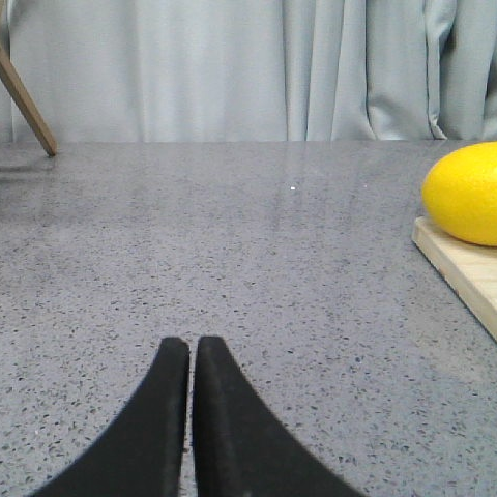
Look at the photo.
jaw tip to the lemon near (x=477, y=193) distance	0.261 m.
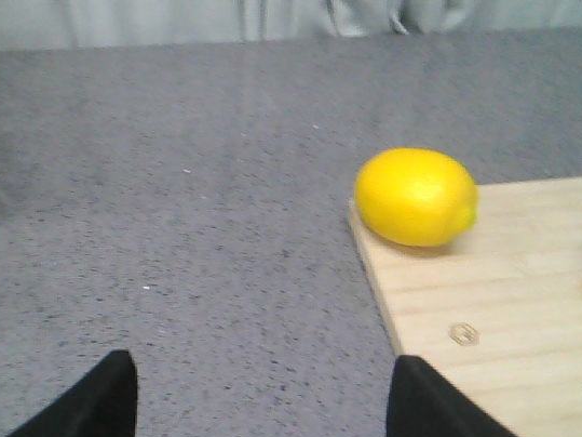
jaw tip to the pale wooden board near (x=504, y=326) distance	0.265 m.
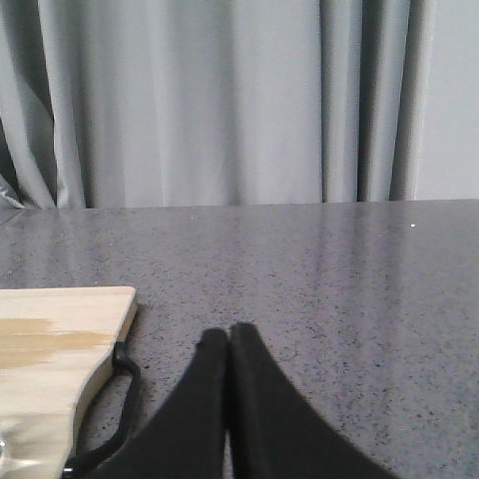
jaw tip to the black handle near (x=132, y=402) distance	0.173 m.
